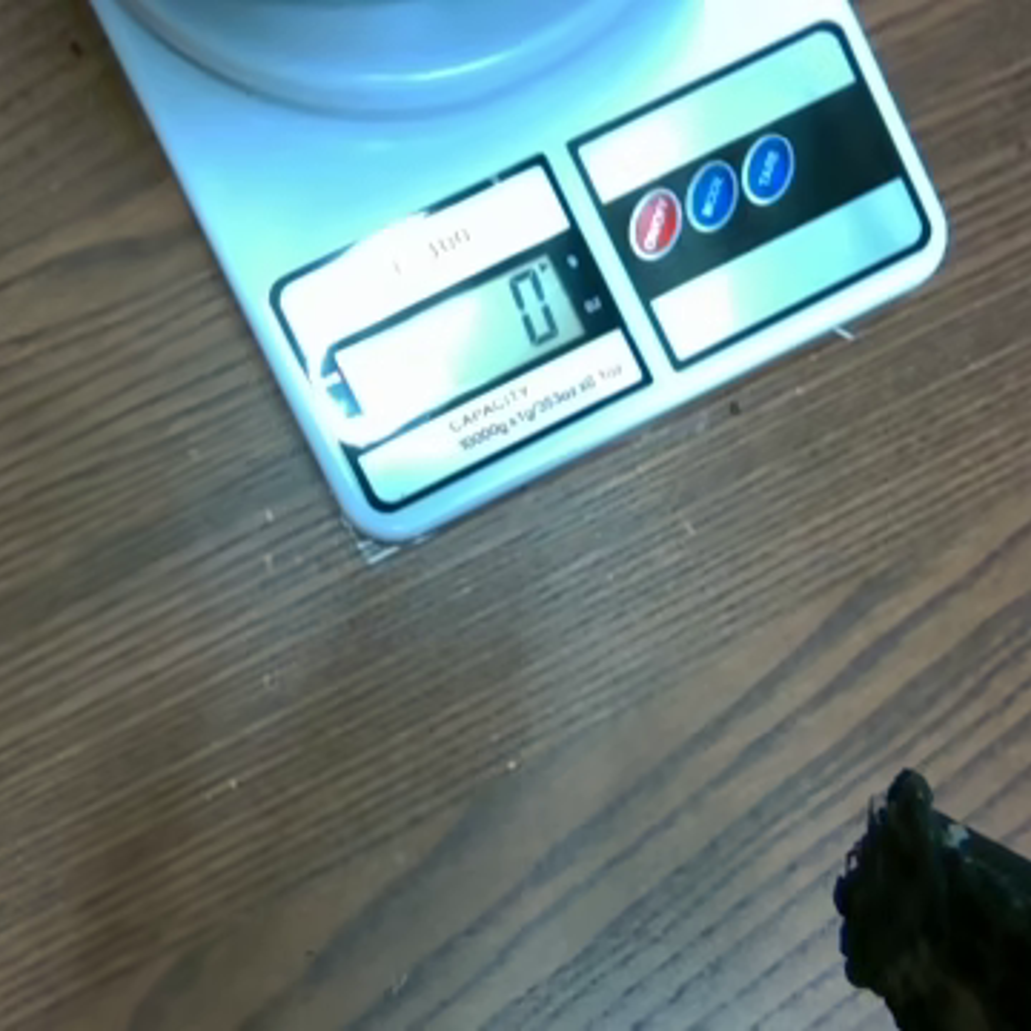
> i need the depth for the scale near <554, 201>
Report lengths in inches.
8 inches.
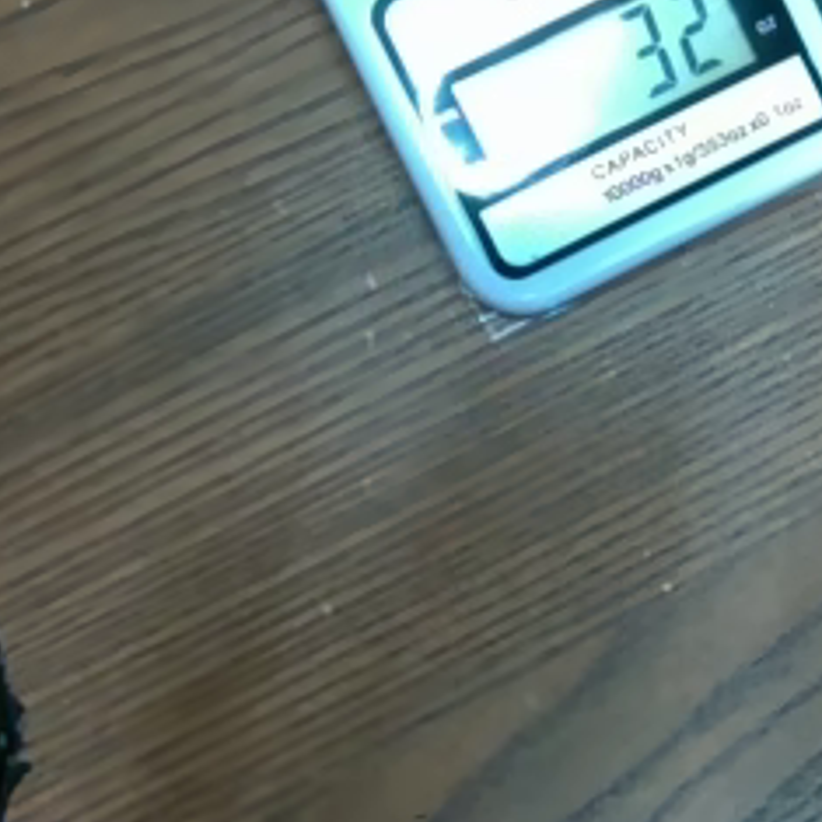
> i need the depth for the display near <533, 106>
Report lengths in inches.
8 inches.
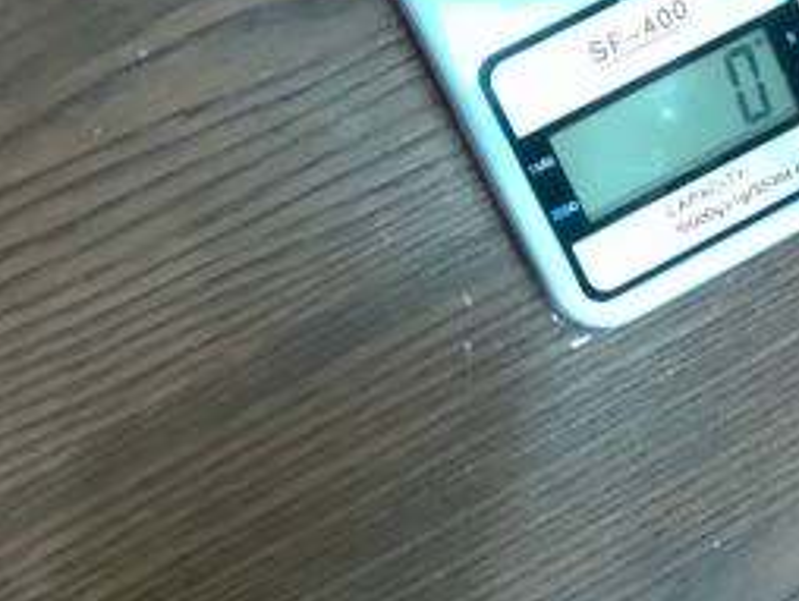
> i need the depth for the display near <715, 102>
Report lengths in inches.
8 inches.
